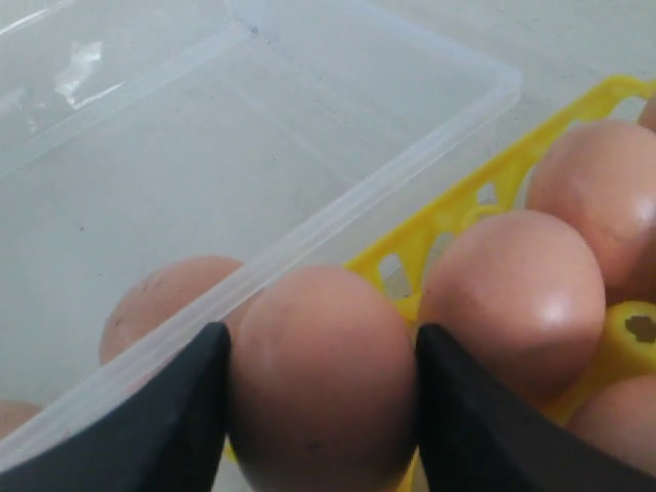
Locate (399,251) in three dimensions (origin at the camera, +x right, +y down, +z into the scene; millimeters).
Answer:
(28, 5, 173)

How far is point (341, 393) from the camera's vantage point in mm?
93

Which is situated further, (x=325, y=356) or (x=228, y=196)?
(x=228, y=196)

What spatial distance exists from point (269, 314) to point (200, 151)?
0.632 ft

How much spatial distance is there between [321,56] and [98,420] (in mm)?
240

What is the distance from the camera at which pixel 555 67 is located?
26.0cm

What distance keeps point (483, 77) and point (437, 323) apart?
99mm

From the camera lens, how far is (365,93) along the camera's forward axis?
0.258 m

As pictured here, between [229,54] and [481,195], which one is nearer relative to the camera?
[481,195]

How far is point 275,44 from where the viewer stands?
0.317 metres

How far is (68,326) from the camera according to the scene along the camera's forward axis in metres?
0.214

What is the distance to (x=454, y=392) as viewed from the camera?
0.289ft

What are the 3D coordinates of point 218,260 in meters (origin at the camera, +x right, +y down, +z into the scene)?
(-0.036, 0.008, 0.177)

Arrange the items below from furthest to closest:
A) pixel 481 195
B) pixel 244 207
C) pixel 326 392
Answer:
pixel 244 207 > pixel 481 195 > pixel 326 392

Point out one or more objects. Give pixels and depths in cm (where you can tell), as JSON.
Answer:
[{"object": "yellow tray", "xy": [461, 205], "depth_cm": 17.4}, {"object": "clear box", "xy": [410, 154]}]

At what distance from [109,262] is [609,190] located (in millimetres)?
204

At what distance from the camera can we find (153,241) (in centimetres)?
23.7

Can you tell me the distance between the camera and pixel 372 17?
0.688ft
